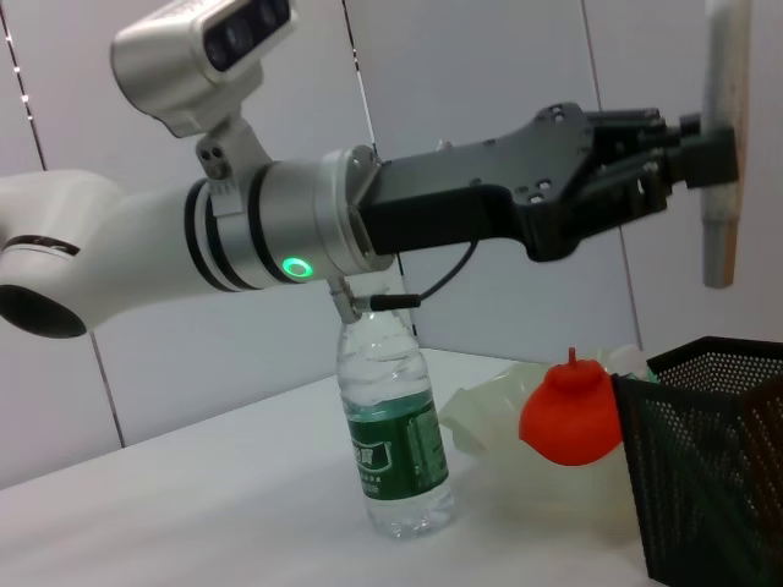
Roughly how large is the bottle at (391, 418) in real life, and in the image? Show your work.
Real size ≈ 14.8 cm
Endpoints: (369, 313), (417, 534)
Apparent size = √((417 − 369)² + (534 − 313)²) = 226 px
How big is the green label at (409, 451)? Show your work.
Real size ≈ 5.7 cm
Endpoints: (358, 463), (441, 444)
Apparent size = √((441 − 358)² + (463 − 444)²) = 85 px
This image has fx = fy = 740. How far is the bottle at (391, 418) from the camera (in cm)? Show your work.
Distance from the camera = focal length × real size / apparent size = 740 × 14.8 / 226 = 48.5 cm
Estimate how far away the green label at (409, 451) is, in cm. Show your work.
Distance from the camera = focal length × real size / apparent size = 740 × 5.7 / 85 = 49.6 cm
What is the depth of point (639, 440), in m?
0.367
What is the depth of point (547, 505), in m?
0.489
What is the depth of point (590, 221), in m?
0.321
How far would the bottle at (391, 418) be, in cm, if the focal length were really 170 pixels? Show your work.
Distance from the camera = focal length × real size / apparent size = 170 × 14.8 / 226 = 11.1 cm
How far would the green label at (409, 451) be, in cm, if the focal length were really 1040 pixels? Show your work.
Distance from the camera = focal length × real size / apparent size = 1040 × 5.7 / 85 = 69.7 cm
